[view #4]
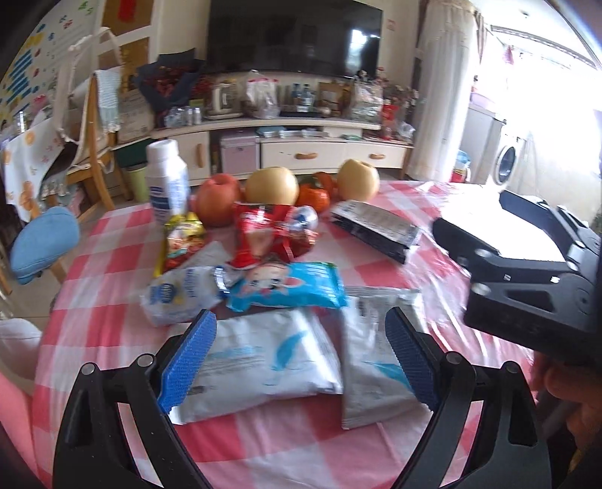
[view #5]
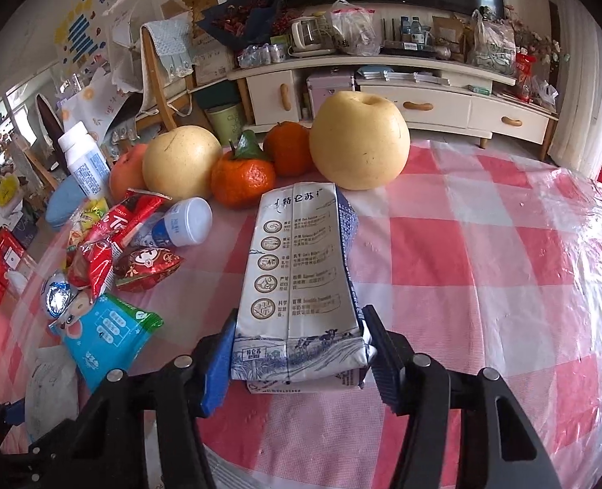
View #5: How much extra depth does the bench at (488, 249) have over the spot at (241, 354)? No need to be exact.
about 45 mm
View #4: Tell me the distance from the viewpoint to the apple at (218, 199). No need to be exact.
about 295 mm
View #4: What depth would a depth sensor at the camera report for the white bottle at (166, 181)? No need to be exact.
about 243 mm
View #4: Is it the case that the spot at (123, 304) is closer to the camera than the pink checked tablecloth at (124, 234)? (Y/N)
Y
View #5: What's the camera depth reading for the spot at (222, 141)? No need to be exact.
about 1399 mm
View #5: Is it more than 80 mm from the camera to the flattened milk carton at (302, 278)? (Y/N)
Y
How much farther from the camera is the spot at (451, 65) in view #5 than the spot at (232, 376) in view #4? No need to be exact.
598 mm
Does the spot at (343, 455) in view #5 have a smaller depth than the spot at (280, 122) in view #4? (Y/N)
Y
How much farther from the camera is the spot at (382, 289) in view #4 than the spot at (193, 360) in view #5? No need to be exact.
171 mm
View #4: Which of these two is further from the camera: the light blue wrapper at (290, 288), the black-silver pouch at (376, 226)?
the black-silver pouch
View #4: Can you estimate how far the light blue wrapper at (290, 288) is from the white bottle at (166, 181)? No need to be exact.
about 202 mm
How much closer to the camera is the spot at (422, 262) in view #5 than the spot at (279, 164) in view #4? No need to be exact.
1207 mm
